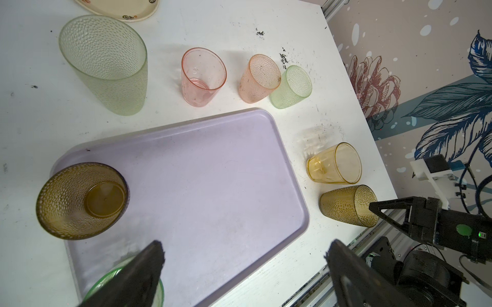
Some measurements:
Q1. Which side of the image, left or right, is nearer to the cream plate @ (123, 10)?
A1. Left

Q2. If the cream plate @ (123, 10) were knocked straight sideways toward the closer of the photo's left and right edges, which edge would it head for, right or left?
A2. Left

